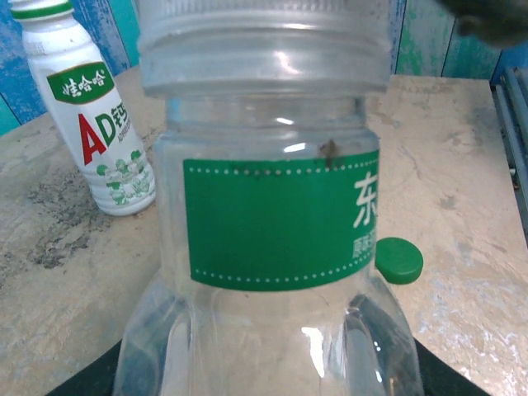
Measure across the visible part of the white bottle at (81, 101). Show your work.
Physical span ≈ 5.6 cm
Endpoints: (52, 116), (114, 85)
Span in pixels = √((114 - 52)² + (116 - 85)²) = 69 px
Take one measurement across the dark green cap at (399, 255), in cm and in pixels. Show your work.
Physical span ≈ 3.8 cm
Endpoints: (399, 238), (399, 284)
Span in pixels = 284 - 238 = 46 px
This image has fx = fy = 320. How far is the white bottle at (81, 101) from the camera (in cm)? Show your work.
Distance from the camera = focal length · physical span / span in pixels = 320 · 5.6 / 69 = 26.0 cm
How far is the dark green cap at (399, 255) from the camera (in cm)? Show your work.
Distance from the camera = focal length · physical span / span in pixels = 320 · 3.8 / 46 = 26.4 cm
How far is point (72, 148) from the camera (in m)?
0.281
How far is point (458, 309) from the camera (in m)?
0.224
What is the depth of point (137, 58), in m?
0.755
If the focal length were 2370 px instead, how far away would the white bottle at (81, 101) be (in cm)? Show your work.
Distance from the camera = focal length · physical span / span in pixels = 2370 · 5.6 / 69 = 192.3 cm
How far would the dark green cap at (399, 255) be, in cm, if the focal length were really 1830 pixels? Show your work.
Distance from the camera = focal length · physical span / span in pixels = 1830 · 3.8 / 46 = 151.2 cm
